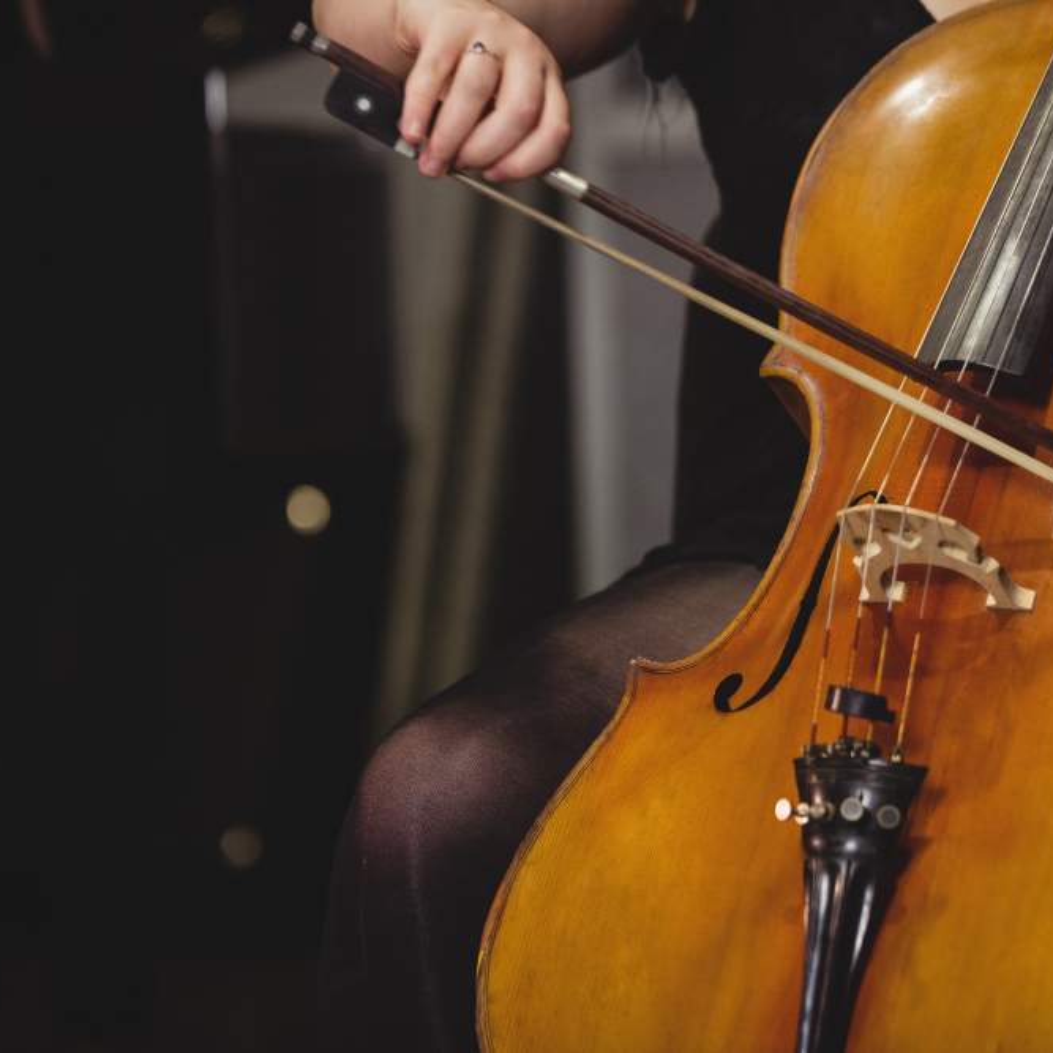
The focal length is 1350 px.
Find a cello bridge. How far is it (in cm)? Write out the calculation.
Location: (922, 548)
Endpoints: (842, 529), (1031, 589)
Span in pixels = √((1031 − 842)² + (589 − 529)²) = 198 px
Real span ≈ 9.0 cm
Depth = focal length × real span / span in pixels = 1350 × 9.0 / 198 = 61.4 cm
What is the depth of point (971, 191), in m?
0.76
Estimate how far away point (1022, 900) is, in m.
0.52
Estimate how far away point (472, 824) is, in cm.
71.3
